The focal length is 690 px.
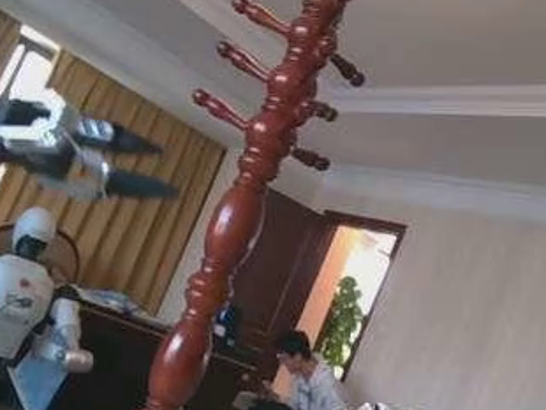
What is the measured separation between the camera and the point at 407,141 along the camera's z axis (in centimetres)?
459.1

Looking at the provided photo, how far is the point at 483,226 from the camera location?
4591 mm

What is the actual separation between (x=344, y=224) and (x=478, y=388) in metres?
1.972

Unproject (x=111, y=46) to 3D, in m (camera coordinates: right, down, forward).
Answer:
(-1.074, -1.062, 4.889)

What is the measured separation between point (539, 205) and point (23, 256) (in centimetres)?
307.2

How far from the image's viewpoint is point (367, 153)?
5.248 metres

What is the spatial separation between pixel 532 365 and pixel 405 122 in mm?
1658

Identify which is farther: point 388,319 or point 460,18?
point 388,319

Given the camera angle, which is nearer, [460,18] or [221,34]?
[460,18]

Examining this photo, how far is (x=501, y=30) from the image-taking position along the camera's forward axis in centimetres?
306.2

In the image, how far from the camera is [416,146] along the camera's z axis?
4619 millimetres

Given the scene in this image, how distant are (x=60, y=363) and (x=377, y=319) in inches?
107.01

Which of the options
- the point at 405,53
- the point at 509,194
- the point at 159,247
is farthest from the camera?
the point at 159,247

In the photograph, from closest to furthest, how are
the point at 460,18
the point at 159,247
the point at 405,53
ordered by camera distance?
the point at 460,18, the point at 405,53, the point at 159,247

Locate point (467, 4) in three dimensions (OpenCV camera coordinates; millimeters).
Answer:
(842, -864, 2985)

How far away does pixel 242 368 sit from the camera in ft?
13.093

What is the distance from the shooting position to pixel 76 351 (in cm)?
276.4

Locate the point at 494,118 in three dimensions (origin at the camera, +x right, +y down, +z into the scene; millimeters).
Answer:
(1183, -461, 3641)

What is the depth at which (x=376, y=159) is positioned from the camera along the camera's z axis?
5.307 m

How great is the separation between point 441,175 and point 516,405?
5.821 ft

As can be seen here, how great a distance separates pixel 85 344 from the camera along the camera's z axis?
346.3cm

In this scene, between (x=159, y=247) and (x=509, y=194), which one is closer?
(x=509, y=194)

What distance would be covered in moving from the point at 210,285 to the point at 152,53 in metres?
4.198
